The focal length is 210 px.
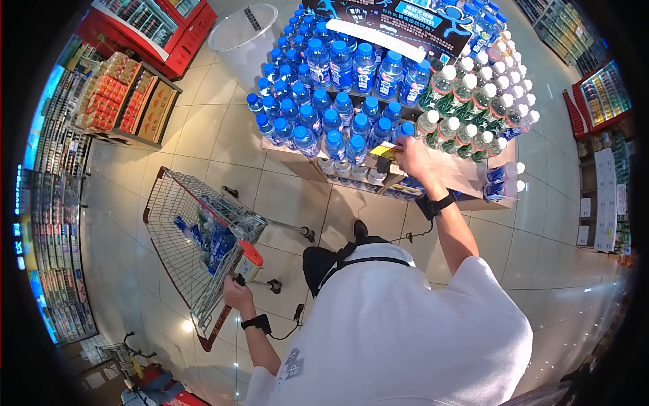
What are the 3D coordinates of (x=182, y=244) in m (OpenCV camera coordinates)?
(-0.883, 0.260, 1.011)

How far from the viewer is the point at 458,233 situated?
1.309 feet

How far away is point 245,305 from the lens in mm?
527

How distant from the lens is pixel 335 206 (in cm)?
150.2

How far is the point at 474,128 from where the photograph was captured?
0.519 m

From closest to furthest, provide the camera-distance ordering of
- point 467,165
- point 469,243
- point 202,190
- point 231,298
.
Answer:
1. point 469,243
2. point 231,298
3. point 467,165
4. point 202,190

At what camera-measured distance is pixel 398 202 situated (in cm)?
146.8

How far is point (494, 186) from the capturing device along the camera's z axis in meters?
0.630

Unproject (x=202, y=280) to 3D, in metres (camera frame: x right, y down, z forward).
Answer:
(-0.681, 0.426, 0.916)

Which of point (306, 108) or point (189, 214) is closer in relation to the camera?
point (306, 108)

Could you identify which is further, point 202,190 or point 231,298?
point 202,190

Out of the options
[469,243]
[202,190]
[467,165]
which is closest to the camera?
[469,243]

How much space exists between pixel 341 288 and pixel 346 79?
597 millimetres

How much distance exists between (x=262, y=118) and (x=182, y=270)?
2.876ft

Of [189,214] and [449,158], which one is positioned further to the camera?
[189,214]

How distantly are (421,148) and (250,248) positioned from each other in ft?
1.864

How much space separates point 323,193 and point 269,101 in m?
0.966

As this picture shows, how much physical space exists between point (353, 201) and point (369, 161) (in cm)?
74.7

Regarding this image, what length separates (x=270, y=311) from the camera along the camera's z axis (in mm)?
1328

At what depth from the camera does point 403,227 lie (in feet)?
4.690

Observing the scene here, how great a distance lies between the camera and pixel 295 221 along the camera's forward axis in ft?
5.074

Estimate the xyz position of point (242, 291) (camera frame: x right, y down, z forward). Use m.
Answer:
(-0.256, 0.269, 0.543)

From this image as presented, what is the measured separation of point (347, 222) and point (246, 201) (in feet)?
2.716
